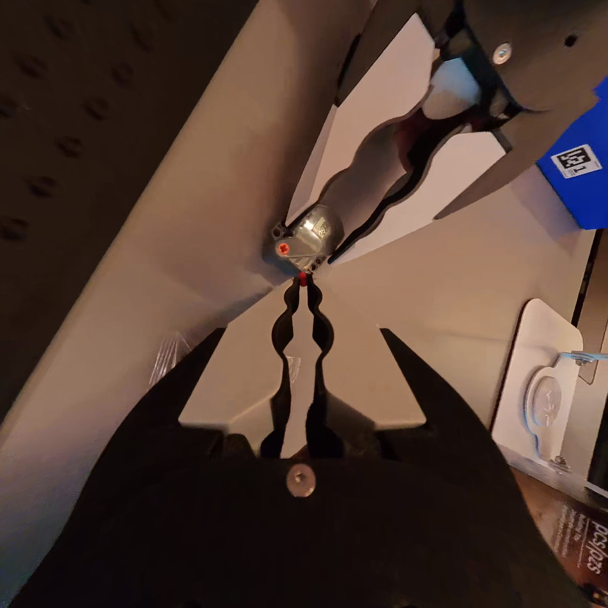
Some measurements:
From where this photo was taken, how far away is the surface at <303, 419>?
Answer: Estimated at 18.9 cm.
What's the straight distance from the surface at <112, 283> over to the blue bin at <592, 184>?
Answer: They're about 48.3 cm apart.
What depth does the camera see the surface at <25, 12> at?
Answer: 10.5 cm or so.
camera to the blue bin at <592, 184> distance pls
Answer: 29.6 cm.
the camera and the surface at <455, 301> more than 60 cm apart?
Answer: No.
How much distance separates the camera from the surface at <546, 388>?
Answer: I'd say 31.1 cm.
